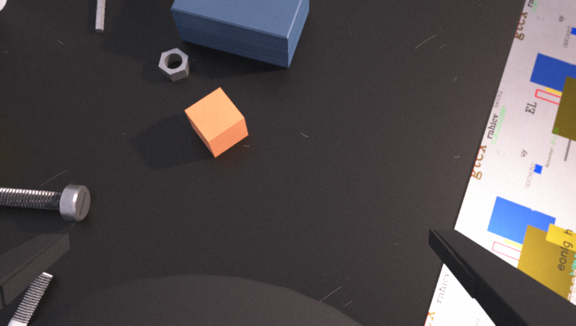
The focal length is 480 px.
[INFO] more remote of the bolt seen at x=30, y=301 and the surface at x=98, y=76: the surface at x=98, y=76
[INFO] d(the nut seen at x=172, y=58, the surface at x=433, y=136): 16.2cm
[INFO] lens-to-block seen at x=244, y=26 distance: 26.9cm
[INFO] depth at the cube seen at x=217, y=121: 25.8cm
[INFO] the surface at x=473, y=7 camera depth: 30.9cm
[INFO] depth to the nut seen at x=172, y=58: 29.5cm
